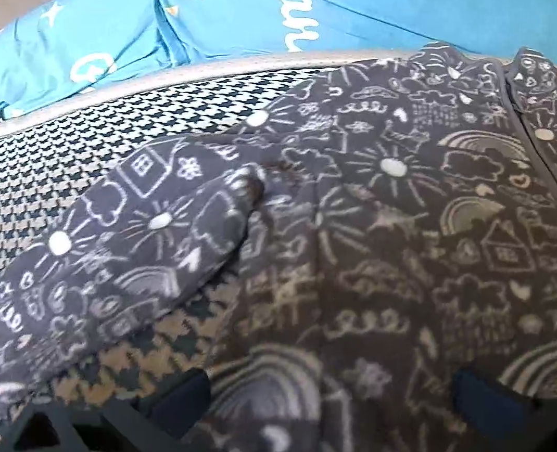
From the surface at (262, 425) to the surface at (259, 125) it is 22.0 cm.
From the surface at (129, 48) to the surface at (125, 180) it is 29.0 cm.
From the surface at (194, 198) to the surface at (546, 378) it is 20.1 cm.
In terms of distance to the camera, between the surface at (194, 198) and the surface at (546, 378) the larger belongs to the surface at (194, 198).
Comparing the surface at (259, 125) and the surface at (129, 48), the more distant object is the surface at (129, 48).
